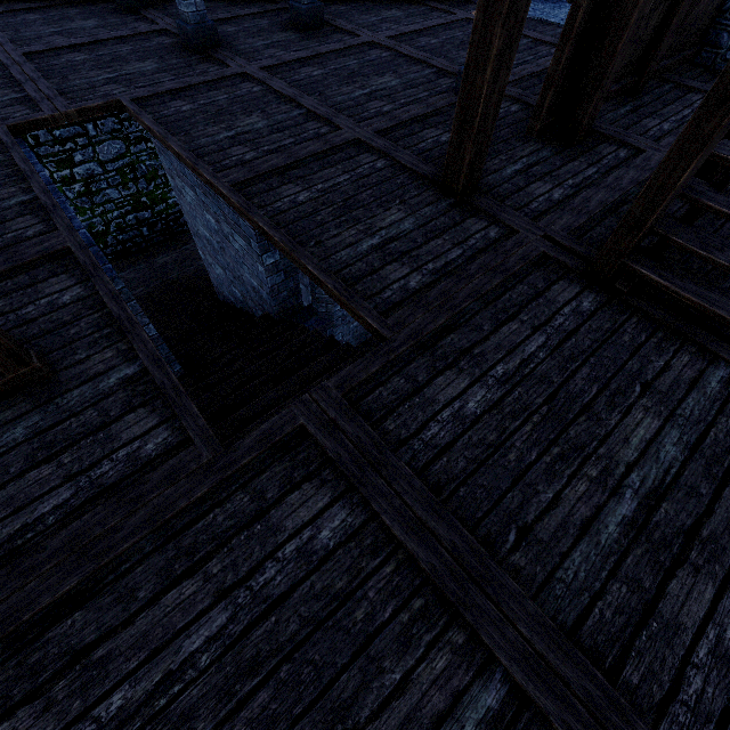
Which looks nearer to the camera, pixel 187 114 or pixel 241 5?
pixel 187 114

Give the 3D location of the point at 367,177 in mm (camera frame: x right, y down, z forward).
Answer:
(35, -2311, 4496)

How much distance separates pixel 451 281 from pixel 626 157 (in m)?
3.75

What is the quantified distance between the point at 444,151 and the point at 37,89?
6293mm

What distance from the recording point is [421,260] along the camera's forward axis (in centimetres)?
364

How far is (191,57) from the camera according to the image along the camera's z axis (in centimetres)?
665

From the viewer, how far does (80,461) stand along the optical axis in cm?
241

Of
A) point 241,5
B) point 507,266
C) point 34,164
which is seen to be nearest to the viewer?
point 507,266

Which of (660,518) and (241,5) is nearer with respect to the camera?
(660,518)

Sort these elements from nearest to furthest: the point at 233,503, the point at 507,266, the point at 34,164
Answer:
the point at 233,503 < the point at 507,266 < the point at 34,164

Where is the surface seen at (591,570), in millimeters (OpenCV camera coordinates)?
(1321, 1201, 2129)

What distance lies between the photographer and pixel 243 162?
4.63 m

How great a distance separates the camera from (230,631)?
6.31 feet

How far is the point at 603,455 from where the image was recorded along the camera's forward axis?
253 centimetres

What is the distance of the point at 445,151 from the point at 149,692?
19.3ft

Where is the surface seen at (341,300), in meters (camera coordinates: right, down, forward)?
(-0.21, -0.59, 3.33)

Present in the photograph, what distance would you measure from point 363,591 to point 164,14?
11.8m

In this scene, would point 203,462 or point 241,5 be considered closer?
point 203,462

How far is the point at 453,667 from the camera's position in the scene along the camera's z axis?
73.4 inches

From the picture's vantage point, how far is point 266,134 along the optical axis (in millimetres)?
5070

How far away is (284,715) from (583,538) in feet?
6.19

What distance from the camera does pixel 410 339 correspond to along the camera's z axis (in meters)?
3.03

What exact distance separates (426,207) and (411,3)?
885cm
